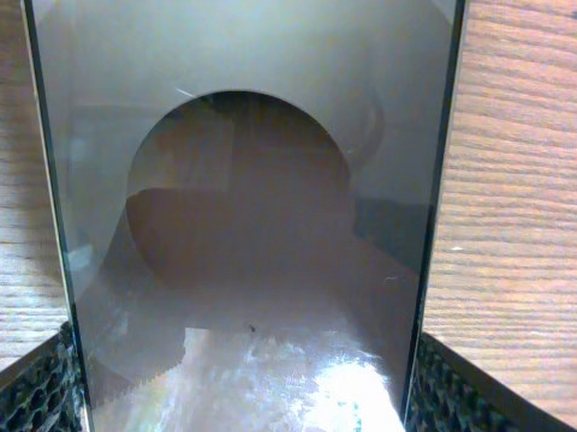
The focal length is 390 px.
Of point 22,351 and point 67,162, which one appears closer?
point 67,162

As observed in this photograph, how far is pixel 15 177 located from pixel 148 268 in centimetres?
4.0

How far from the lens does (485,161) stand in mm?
123

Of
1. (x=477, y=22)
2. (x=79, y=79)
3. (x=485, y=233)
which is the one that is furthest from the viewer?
(x=485, y=233)

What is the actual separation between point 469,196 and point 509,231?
0.074 feet

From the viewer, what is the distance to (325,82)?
0.087 m

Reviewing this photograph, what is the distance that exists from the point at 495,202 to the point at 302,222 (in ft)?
0.236

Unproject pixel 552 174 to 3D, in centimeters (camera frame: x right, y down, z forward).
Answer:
(8.4, -1.3, 13.2)

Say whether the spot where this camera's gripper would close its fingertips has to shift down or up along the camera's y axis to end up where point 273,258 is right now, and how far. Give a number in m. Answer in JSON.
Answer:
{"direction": "up", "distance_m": 0.023}

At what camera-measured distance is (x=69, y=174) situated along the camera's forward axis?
8.4 cm

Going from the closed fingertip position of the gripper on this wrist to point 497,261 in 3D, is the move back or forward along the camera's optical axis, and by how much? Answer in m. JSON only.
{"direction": "forward", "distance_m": 0.045}

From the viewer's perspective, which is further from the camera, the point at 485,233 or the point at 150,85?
the point at 485,233

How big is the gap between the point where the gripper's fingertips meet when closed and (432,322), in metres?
0.077

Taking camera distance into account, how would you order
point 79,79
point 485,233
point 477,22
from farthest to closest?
point 485,233 → point 477,22 → point 79,79

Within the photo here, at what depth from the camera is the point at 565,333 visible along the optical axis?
0.164m

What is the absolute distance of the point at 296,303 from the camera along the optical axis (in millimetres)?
100

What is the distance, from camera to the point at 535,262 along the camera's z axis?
0.474 ft

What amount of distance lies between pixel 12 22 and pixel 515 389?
213mm

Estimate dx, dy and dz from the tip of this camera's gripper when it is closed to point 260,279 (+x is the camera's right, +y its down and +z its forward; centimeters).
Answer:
(0.2, -1.8, 0.2)

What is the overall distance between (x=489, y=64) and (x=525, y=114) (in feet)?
0.068

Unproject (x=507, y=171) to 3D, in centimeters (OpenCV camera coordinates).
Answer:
(6.7, -1.4, 12.7)

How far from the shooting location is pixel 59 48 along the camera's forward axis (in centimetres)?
7.6

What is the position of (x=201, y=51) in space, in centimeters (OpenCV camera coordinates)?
(-1.9, -3.5, 8.1)

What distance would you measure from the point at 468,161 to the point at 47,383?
0.122m

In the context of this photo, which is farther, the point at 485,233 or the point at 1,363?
the point at 485,233

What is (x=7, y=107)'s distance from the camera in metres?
0.085

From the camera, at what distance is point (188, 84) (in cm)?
8.3
